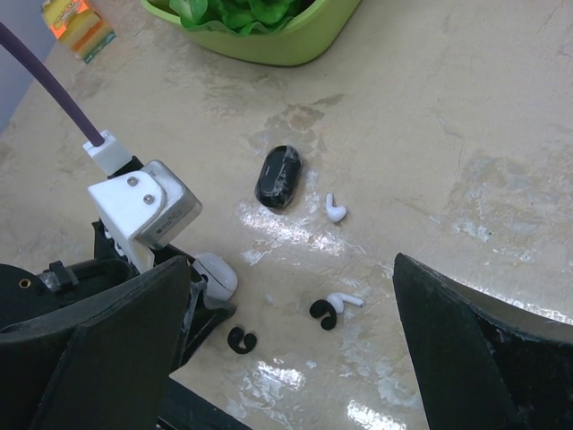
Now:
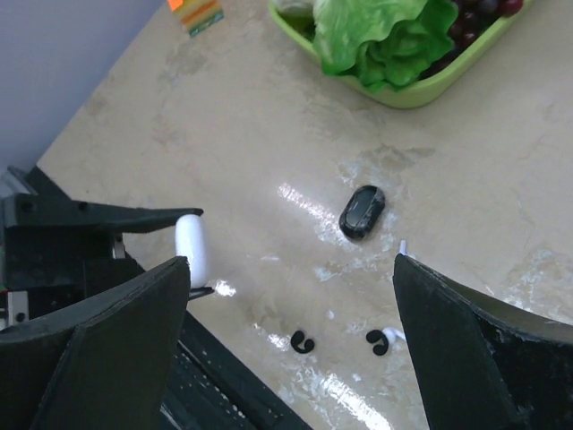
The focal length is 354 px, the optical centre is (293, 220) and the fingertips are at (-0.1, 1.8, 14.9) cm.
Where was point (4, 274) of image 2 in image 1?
out of view
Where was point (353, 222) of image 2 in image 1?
[268, 188]
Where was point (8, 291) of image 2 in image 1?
out of view
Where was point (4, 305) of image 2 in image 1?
out of view
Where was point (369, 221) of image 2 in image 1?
[285, 182]
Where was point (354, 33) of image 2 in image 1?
out of view
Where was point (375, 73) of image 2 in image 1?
[242, 16]
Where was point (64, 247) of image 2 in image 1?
out of view
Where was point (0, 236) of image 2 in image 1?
out of view
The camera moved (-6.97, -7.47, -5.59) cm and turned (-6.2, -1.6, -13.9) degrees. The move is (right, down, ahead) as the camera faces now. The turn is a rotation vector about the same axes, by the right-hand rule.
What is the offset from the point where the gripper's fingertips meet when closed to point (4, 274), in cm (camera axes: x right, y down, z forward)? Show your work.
Match in image 1: out of view, so can't triangulate
Estimated depth ~ 21.5 cm
Right of the camera ~ -17.8 cm
Down from the camera ~ 3.3 cm
From the fingertips = (right, down, depth) - fingertips = (-17.8, 3.3, 21.5) - (-0.1, 1.8, 14.9) = (-17.7, 1.5, 6.6) cm
Would the fingertips close on that exact spot? no
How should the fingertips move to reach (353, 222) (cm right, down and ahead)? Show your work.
Match in image 1: (268, 188)
Lens distortion: small
Corrected for the turn = (268, 188) rotated by (6.2, 1.6, 13.9) degrees = (291, 145)
Disparity in y = 145 - 222 = -77 px
Pixels from centre = 145 - 220 = -75 px
Depth = (focal length * move down - pixels from centre * move ahead) / disparity = (354 * (-7.47) - (-75) * (-5.59)) / (-77) = (-2644.38 - 419.25) / (-77) = -3063.63 / (-77) = 39.8 cm
Right of the camera = (x - centre x) * depth / focal length = (353 - 293) * 39.8 / 354 = 6.7 cm
Down from the camera = (y - centre y) * depth / focal length = (222 - 220) * 39.8 / 354 = 0.2 cm
From the fingertips = (right, down, depth) - fingertips = (6.7, 0.2, 39.8) - (-0.1, 1.8, 14.9) = (6.8, -1.6, 24.9) cm
Would the fingertips close on that exact spot? no
